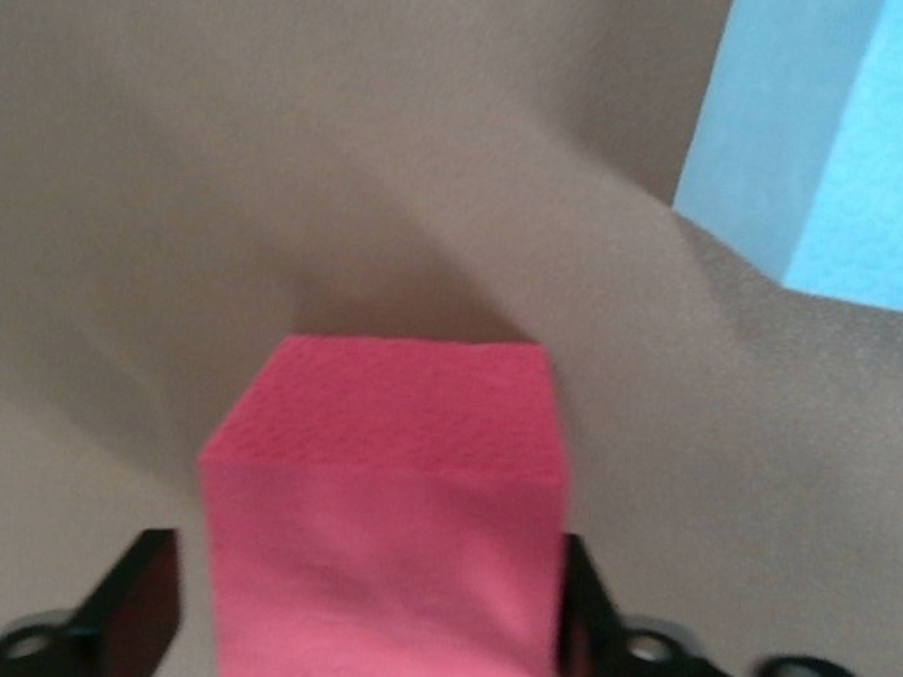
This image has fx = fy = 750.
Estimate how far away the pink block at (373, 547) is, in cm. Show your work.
True size ≈ 5.7 cm
Endpoints: (210, 542), (559, 553)
Size in pixels = √((559 - 210)² + (553 - 542)²) = 349 px
Depth = focal length × true size / size in pixels = 750 × 5.7 / 349 = 12.2 cm
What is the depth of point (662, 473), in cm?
17.8
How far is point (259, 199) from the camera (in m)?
0.166
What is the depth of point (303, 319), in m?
0.174
